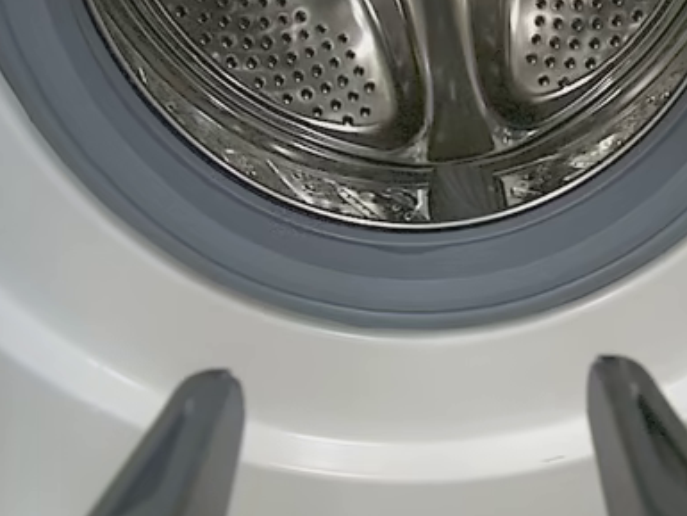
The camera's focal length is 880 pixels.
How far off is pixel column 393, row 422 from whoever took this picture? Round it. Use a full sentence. Pixel column 393, row 422 is at a depth of 42 centimeters.
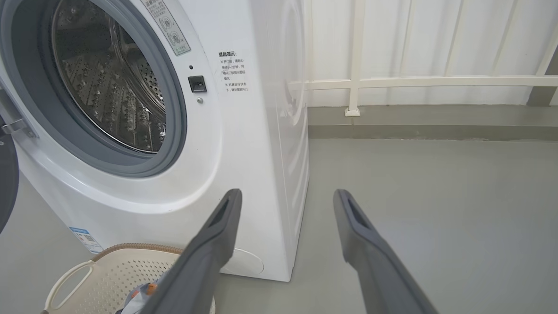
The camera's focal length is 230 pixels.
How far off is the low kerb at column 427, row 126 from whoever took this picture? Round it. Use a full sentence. The low kerb at column 427, row 126 is at a depth of 97 centimeters.
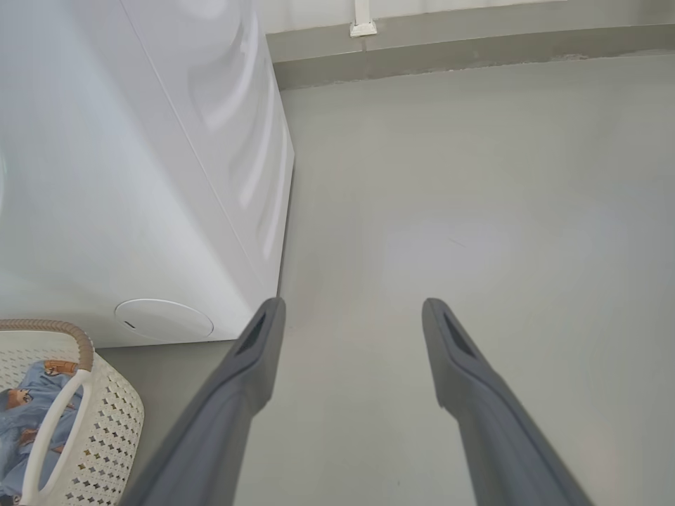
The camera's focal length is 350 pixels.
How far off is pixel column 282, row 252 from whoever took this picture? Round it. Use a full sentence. Pixel column 282, row 252 is at a depth of 54 centimeters.
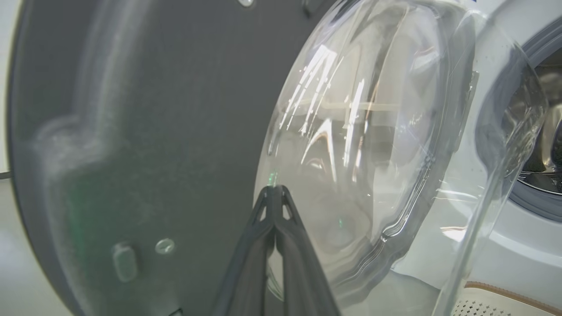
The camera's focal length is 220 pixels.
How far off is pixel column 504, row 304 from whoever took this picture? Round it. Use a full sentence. Pixel column 504, row 304 is at a depth of 37 centimeters.
